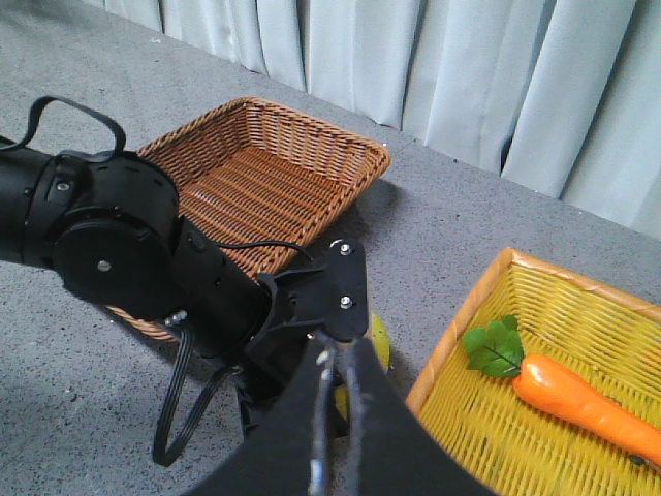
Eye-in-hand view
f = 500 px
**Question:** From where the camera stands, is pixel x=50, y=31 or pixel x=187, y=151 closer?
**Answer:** pixel x=187, y=151

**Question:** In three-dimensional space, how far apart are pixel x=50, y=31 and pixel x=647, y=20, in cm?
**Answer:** about 97.3 centimetres

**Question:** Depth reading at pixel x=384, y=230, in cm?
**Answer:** about 58.0 centimetres

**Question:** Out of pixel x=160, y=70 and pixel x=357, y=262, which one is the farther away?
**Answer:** pixel x=160, y=70

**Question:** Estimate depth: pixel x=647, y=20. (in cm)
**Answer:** about 49.5 centimetres

